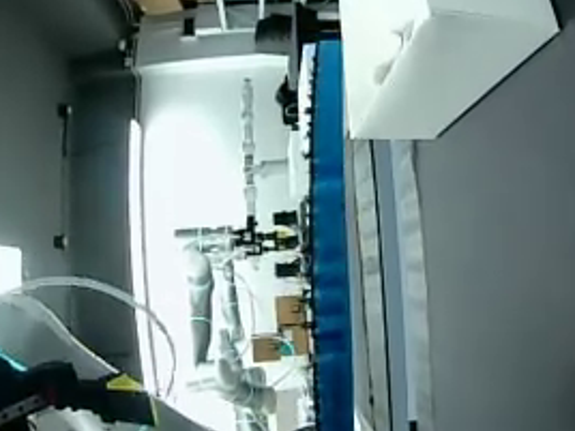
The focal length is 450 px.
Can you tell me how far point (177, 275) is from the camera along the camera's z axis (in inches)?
184.47

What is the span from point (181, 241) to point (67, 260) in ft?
11.82

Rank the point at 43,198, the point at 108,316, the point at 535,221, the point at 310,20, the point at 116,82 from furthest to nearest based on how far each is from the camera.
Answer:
the point at 116,82
the point at 108,316
the point at 43,198
the point at 310,20
the point at 535,221

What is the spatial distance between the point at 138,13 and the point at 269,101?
202.6 cm

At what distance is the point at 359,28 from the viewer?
2.291 ft

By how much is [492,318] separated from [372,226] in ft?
2.30

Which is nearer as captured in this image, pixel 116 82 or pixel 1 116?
pixel 1 116

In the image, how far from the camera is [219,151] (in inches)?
188.99

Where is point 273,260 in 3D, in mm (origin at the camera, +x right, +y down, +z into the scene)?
(-136, 432, 4340)

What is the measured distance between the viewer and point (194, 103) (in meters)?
4.88

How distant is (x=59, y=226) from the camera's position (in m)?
4.44

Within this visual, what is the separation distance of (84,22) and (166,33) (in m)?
1.01

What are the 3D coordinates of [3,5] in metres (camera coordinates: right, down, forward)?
(-2.644, -1.994, 3.212)

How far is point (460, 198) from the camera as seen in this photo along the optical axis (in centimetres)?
62.8

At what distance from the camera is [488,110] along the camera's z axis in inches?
20.59

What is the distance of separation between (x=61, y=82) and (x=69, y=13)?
2.956 feet

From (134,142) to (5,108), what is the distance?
5.173 ft

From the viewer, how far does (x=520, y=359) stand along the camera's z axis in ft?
1.51

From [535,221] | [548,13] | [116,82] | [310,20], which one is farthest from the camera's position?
[116,82]

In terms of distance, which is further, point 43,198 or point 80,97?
point 80,97

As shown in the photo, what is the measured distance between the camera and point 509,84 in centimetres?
46.4

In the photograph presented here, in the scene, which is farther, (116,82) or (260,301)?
(116,82)

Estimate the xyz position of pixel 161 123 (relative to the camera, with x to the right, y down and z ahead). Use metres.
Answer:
(-1.417, -1.052, 4.874)
